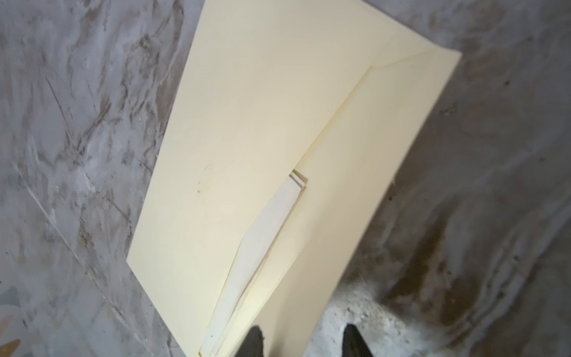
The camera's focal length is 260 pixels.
In this picture, how far from the camera is the spot at pixel 516,229?
7.6 cm

Check: the folded letter located at 264,236 nearer than 30 cm to camera? (Y/N)
Y

how far away is the folded letter located at 264,236 from the spot at pixel 302,59
7.7 cm

Using depth, how far is the spot at pixel 568,142 from the envelope located at 258,110?
10.9 cm

If I'm looking through this camera, how far away is the spot at pixel 452,250?
8.6 cm

Report the depth value at the envelope located at 258,110.
12.5 cm

At what distance from the camera does the spot at pixel 568,142 appear?
6.8 cm

